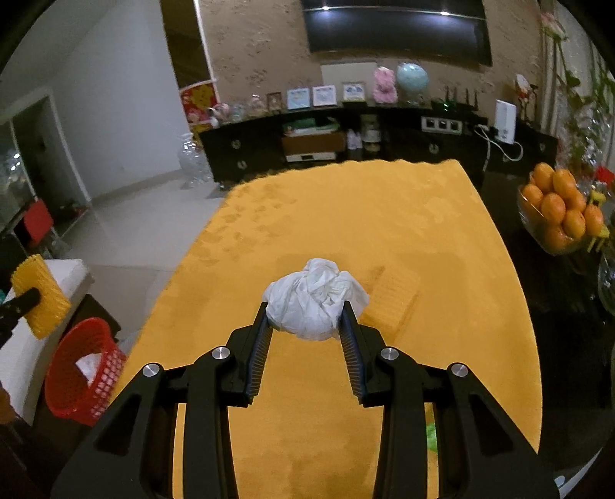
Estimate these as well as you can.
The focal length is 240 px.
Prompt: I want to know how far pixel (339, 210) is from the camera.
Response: It's 404 mm away.

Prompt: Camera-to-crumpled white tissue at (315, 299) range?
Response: About 115 mm.

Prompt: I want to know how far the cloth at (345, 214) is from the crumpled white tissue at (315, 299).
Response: About 295 mm apart.

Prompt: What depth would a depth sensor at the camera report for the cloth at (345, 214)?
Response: Maybe 390 mm.

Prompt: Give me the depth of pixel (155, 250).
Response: Somewhere near 1142 mm.

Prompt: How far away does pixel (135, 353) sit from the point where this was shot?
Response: Roughly 235 mm.

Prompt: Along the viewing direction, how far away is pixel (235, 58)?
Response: I'd estimate 1229 mm.

